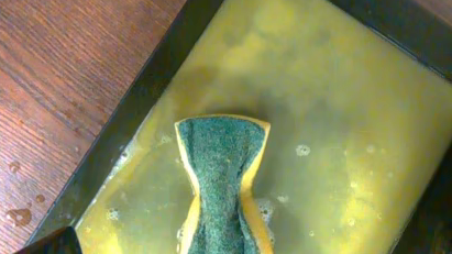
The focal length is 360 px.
<question>Will moving the gripper forward by 15 cm undershoot the green-and-yellow scouring sponge at (223, 199) at the fingertips?</question>
<answer>No.</answer>
<question>Does the claw lie to the left of the green-and-yellow scouring sponge at (223, 199) here?</question>
<answer>No.</answer>
